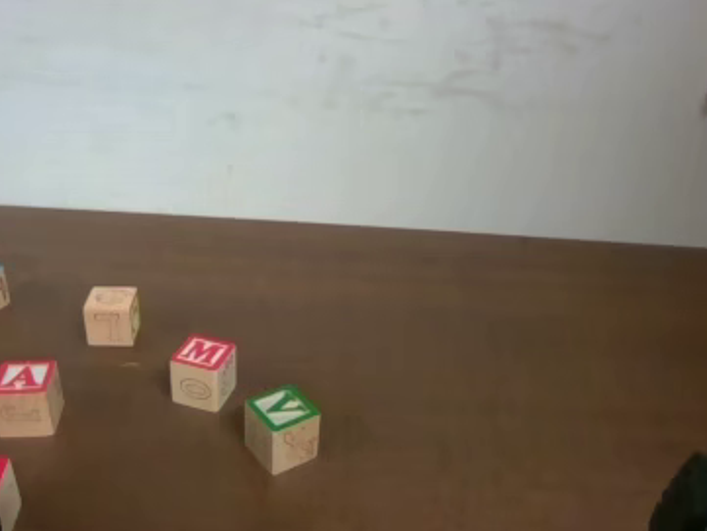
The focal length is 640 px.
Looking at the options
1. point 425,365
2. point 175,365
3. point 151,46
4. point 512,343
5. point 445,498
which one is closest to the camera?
point 445,498

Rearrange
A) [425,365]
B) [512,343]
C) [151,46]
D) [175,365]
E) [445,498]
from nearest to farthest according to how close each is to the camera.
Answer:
[445,498]
[175,365]
[425,365]
[512,343]
[151,46]

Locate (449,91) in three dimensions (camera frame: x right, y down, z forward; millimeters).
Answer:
(85, -157, 593)

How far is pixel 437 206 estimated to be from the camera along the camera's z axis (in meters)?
0.643

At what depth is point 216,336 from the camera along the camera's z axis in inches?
17.37

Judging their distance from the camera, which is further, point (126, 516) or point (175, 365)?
point (175, 365)

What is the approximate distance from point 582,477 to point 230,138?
0.418 m

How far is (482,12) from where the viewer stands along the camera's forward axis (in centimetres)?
56.4

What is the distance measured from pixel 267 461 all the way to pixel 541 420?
17.3 centimetres

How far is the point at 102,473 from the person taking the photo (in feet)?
1.037

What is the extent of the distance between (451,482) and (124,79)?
1.481ft

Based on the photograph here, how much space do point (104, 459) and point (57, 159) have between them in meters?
0.378

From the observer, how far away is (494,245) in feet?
2.072

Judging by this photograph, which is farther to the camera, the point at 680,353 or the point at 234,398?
the point at 680,353

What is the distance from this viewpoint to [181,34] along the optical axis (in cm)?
55.6

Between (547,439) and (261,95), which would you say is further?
(261,95)

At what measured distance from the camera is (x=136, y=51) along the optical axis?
0.561 m

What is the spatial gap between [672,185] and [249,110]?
411 millimetres

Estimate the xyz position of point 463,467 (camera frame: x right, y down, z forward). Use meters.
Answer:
(0.059, 0.111, 0.350)

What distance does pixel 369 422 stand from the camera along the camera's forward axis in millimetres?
375

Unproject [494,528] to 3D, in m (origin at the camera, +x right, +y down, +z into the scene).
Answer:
(0.069, 0.129, 0.313)

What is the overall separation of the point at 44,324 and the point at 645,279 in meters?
0.506

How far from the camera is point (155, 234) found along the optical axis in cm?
58.6
